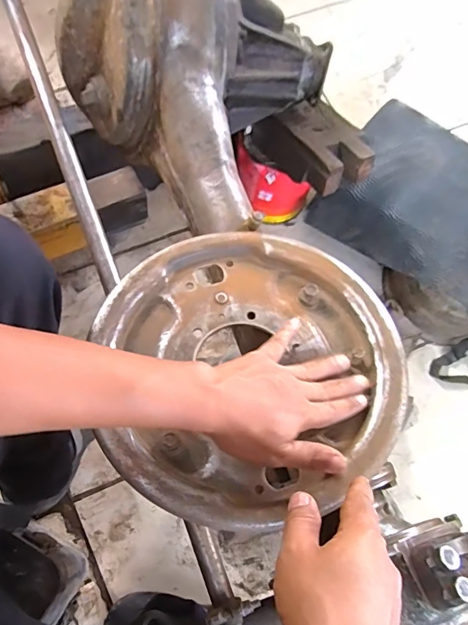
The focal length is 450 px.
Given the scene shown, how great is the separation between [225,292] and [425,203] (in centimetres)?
52.0

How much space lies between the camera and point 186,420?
0.323m

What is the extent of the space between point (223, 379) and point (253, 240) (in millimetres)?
203

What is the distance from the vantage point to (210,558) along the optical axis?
14.46 inches

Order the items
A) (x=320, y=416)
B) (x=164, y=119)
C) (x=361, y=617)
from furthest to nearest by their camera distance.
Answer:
(x=164, y=119)
(x=320, y=416)
(x=361, y=617)

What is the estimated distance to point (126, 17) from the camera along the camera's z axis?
22.28 inches

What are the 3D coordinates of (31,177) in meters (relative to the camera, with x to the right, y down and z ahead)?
(-0.333, -0.202, 0.773)

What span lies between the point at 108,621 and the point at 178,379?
0.488m

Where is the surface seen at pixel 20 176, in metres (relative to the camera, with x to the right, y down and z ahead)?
(-0.351, -0.202, 0.768)

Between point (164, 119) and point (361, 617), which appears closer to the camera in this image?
point (361, 617)

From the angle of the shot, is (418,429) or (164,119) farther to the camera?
(418,429)

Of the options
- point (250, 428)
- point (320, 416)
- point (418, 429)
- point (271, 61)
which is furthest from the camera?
point (418, 429)

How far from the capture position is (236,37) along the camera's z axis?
61.9 cm

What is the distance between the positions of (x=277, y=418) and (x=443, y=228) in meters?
0.615

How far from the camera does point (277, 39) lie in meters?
0.709

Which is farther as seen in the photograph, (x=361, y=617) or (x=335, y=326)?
(x=335, y=326)

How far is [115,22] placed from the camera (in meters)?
0.571

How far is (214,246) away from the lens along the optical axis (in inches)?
19.76

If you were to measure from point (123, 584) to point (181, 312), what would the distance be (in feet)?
1.533

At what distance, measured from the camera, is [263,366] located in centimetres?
38.0

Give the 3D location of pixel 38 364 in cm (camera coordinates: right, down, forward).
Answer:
(-12.7, 3.6, 27.7)

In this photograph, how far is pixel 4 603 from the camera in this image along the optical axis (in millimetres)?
312

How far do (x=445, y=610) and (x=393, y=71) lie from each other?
108.7 centimetres
